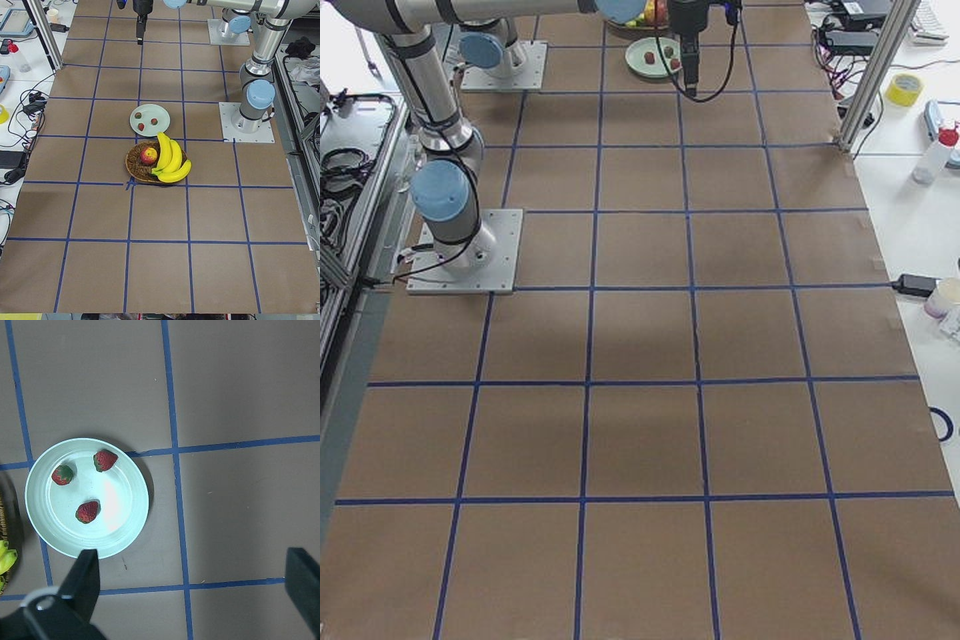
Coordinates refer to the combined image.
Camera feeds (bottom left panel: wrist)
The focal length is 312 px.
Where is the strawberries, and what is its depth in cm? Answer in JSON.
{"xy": [63, 475], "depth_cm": 47.8}
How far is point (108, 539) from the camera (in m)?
0.516
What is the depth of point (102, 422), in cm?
49.5
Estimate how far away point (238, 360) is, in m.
0.471
